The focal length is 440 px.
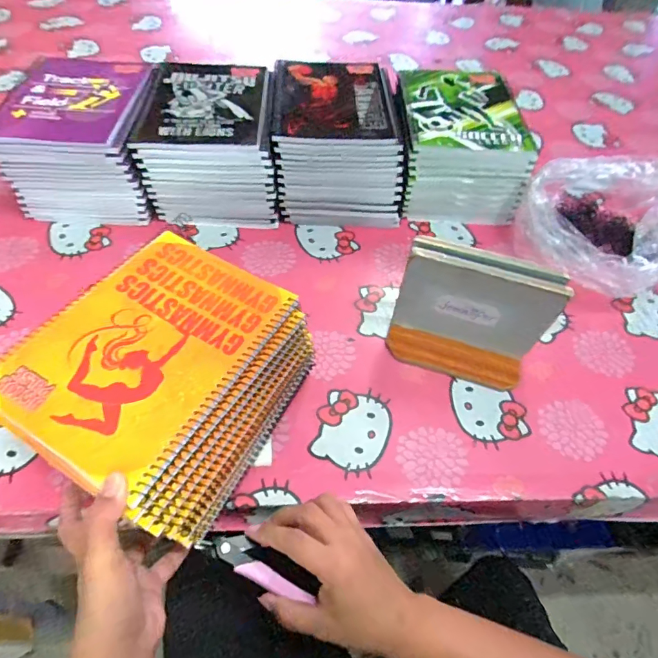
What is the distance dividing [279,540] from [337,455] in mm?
106

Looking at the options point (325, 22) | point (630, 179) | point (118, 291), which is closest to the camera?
point (118, 291)

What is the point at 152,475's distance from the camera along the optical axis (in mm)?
291

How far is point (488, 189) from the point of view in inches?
22.39

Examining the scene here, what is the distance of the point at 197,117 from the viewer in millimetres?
539

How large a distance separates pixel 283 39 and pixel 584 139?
0.653 metres

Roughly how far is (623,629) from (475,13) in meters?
1.539

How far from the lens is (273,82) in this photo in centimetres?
59.1

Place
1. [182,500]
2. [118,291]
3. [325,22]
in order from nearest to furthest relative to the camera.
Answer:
[182,500] → [118,291] → [325,22]

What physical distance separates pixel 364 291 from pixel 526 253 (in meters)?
0.226

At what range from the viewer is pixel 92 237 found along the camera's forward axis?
1.861 ft

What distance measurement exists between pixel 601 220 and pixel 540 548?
69.0 centimetres

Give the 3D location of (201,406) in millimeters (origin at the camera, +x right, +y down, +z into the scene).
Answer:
(-92, 56, 320)

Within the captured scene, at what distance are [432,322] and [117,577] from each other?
35.6cm

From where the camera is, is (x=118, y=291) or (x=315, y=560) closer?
(x=315, y=560)

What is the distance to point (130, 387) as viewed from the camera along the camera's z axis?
324 mm

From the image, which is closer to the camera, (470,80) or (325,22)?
(470,80)

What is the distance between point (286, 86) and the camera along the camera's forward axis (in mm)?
582

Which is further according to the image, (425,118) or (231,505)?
(425,118)

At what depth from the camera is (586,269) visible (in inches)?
20.38

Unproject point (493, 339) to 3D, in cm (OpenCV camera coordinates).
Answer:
(17.4, 1.1, 46.5)

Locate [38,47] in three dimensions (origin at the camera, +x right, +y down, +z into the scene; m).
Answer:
(-0.576, -0.558, 0.875)

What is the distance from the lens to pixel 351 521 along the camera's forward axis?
14.25 inches
